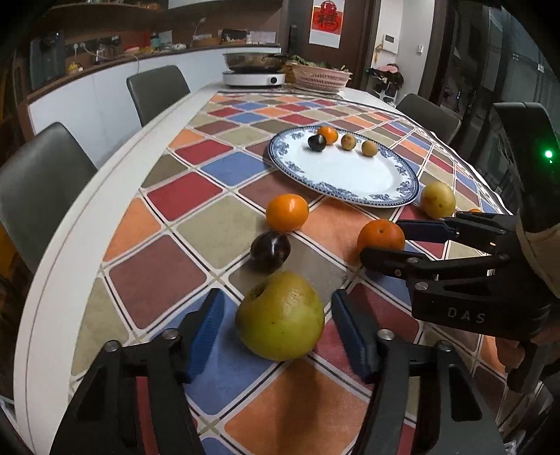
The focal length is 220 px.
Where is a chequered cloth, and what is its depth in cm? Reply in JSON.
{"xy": [217, 231], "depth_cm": 18.4}
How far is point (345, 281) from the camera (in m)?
0.159
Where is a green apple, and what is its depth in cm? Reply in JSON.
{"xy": [280, 315], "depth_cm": 9.3}
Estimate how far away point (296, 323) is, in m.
0.093
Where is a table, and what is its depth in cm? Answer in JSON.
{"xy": [115, 210], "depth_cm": 19.3}
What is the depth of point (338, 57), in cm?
165.5
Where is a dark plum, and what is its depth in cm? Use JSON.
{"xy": [270, 248], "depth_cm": 14.7}
